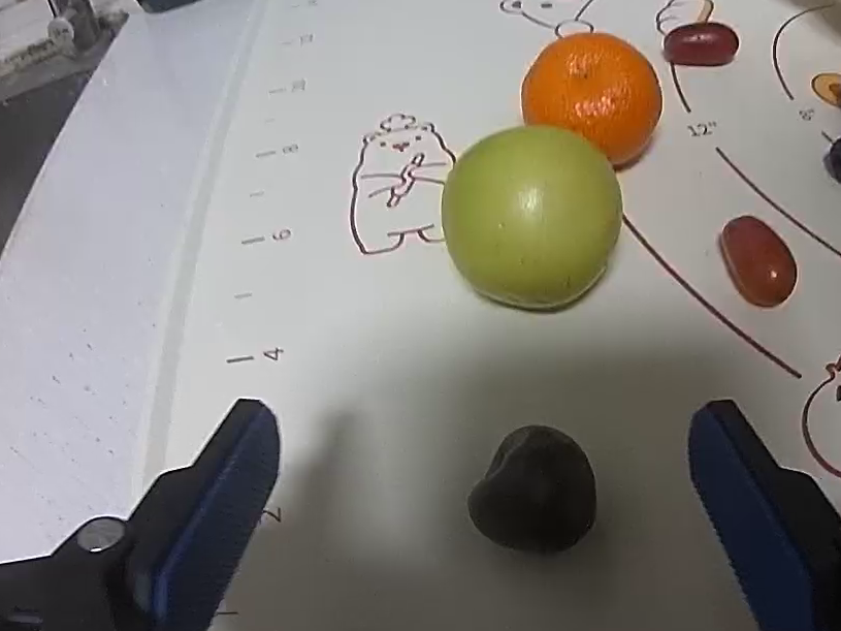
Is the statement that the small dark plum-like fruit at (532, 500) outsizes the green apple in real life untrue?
Yes
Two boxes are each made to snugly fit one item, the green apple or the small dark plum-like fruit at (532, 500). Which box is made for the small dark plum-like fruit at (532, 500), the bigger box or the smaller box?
The smaller box
